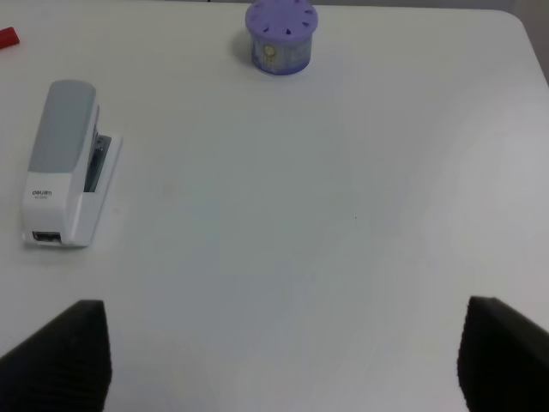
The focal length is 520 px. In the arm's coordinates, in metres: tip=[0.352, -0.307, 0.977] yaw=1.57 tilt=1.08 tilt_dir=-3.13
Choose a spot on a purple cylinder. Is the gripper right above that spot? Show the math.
Purple cylinder: pixel (281, 36)
Going straight down, the gripper lands: below the image
Offset right in the image ≈ 0.001 m
Offset up in the image ≈ 0.402 m
Image right, in the arm's axes = (cos(yaw), sin(yaw)) = (cos(1.57), sin(1.57)) = (0.001, 1.000)
Image up, in the arm's axes = (-sin(yaw), cos(yaw)) = (-1.000, 0.001)
Move = offset right · image right + offset up · image up = 0.001 · (0.001, 1.000) + 0.402 · (-1.000, 0.001) = (-0.402, 0.001) m
Target = tip + move = (0.352, -0.307) + (-0.402, 0.001) = (-0.050, -0.306) m
Length of the move = √((-0.402)² + 0.001²) = 0.402 m
Lined up (within 0.02 m)? 0.402 ≥ 0.02, so no
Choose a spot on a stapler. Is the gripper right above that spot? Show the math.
Stapler: pixel (65, 162)
Going straight down, the gripper lands: below the image
Offset right in the image ≈ -0.168 m
Offset up in the image ≈ 0.231 m
Image right, in the arm's axes = (cos(yaw), sin(yaw)) = (cos(1.57), sin(1.57)) = (0.001, 1.000)
Image up, in the arm's axes = (-sin(yaw), cos(yaw)) = (-1.000, 0.001)
Move = offset right · image right + offset up · image up = -0.168 · (0.001, 1.000) + 0.231 · (-1.000, 0.001) = (-0.231, -0.168) m
Target = tip + move = (0.352, -0.307) + (-0.231, -0.168) = (0.121, -0.475) m
Length of the move = √((-0.231)² + (-0.168)²) = 0.286 m
Lined up (within 0.02 m)? 0.286 ≥ 0.02, so no
